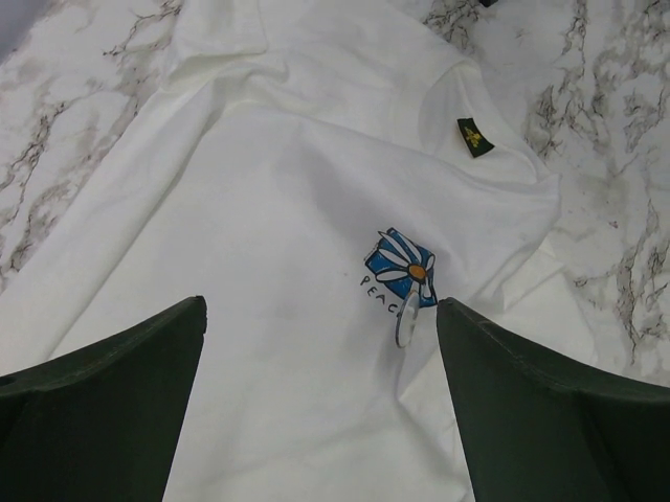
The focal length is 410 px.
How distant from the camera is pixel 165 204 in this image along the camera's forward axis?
361 millimetres

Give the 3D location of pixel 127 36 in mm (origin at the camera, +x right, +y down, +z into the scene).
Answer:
(-209, -219, 403)

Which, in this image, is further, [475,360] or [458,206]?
[458,206]

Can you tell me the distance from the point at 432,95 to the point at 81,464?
1.322 feet

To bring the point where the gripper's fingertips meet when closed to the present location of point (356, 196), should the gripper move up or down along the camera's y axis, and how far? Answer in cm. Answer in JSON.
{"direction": "up", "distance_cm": 6.5}

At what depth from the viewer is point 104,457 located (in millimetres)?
86

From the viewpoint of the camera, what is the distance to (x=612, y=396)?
0.061 meters

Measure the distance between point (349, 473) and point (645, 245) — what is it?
338mm

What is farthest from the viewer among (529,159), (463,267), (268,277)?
(529,159)

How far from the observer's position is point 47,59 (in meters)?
0.392

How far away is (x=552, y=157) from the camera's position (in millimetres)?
396

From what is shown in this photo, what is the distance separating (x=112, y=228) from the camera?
0.351m

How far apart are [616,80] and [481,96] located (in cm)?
15.1

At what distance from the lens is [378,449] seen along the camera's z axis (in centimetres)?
32.3

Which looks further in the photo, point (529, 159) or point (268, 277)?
point (529, 159)

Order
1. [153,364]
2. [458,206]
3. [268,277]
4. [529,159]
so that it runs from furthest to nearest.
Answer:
[529,159] > [268,277] > [458,206] > [153,364]

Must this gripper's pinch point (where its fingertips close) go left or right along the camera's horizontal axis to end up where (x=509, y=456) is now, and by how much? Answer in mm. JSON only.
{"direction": "right", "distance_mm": 44}

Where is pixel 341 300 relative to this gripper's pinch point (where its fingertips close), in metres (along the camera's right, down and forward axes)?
(0.010, 0.019, 0.200)

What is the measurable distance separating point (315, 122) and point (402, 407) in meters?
0.245

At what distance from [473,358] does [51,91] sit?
451mm

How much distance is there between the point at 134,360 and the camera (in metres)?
0.098

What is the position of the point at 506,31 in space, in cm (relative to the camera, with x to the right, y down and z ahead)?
(17.8, -23.7, 42.8)

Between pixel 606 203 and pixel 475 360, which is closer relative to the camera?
pixel 475 360

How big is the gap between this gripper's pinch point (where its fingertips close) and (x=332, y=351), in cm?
19.8

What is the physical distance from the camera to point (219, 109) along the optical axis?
0.377 metres

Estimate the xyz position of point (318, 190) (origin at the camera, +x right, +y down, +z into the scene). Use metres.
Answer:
(-0.016, -0.056, 0.355)

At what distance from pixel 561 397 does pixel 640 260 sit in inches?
15.44
